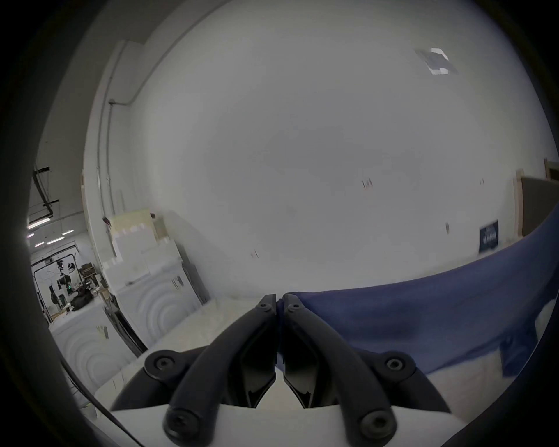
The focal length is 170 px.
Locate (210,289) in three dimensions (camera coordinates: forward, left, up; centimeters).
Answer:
(118.9, 55.5, -52.5)

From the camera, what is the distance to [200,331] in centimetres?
66.4

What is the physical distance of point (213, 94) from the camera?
0.76 meters

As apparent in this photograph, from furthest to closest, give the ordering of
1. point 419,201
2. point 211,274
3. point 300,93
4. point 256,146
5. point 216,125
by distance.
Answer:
point 211,274
point 216,125
point 256,146
point 300,93
point 419,201

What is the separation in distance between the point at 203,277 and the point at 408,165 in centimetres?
148.0

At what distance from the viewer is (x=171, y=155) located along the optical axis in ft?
3.38

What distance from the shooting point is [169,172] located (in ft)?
3.53

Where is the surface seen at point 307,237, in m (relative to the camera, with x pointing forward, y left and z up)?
(0.752, -0.124, -0.060)

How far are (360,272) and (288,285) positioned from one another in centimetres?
38.6

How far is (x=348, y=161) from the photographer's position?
59.9 cm

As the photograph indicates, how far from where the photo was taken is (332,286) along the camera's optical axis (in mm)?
757

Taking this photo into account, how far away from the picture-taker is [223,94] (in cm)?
73.5

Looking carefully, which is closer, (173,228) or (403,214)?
(403,214)

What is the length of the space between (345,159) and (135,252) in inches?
51.14

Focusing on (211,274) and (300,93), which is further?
(211,274)

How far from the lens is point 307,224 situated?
0.74 m

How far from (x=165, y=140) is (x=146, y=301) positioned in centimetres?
120.3

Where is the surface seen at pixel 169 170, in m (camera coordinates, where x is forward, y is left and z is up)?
(1.069, 0.866, 0.424)

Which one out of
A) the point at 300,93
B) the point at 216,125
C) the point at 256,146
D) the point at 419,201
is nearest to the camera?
the point at 419,201

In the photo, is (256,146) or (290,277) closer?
(256,146)

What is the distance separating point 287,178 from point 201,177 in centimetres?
57.0

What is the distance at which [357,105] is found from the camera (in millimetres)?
514

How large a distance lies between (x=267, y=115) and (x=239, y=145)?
213mm
